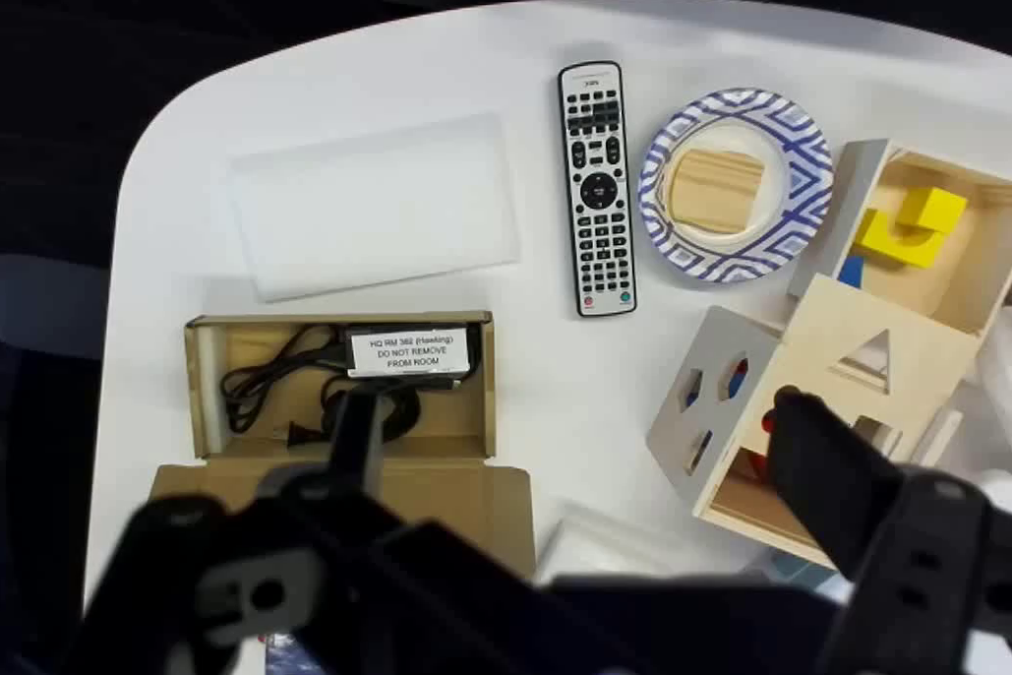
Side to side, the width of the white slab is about 13cm.
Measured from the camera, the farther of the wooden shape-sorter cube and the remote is the remote.
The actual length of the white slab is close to 25cm.
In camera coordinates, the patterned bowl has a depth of 57cm.
